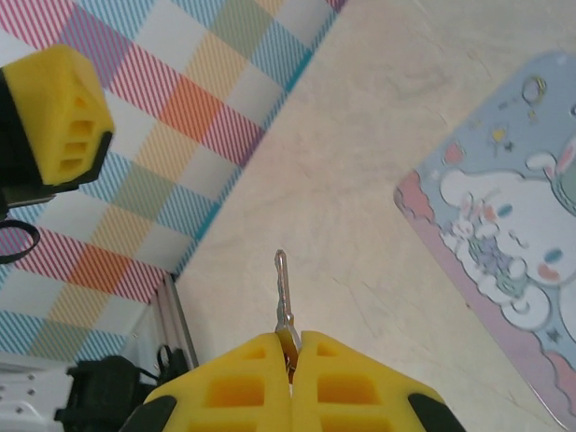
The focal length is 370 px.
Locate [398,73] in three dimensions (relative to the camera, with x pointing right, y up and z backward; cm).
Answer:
(13.3, 17.2, -44.2)

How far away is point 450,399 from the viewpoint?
25.2 cm

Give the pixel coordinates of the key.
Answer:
(284,290)

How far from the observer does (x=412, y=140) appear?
1.248 ft

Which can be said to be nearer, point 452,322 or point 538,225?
point 538,225

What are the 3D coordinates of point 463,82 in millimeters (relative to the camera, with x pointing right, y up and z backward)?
(172, 131, -359)

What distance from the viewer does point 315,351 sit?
0.265ft

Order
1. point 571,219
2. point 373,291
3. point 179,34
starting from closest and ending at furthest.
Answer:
point 571,219
point 373,291
point 179,34

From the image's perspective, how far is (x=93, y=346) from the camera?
0.75 meters

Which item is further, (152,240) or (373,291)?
(152,240)

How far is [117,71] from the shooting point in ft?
1.93

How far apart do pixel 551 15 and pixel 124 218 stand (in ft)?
2.19

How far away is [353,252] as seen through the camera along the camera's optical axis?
37.9cm

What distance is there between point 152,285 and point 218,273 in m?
0.25

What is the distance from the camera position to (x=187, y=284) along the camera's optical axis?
65.8 centimetres

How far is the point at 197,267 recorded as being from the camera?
654 mm

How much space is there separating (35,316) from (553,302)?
2.607 feet

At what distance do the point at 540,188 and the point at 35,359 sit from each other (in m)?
0.85
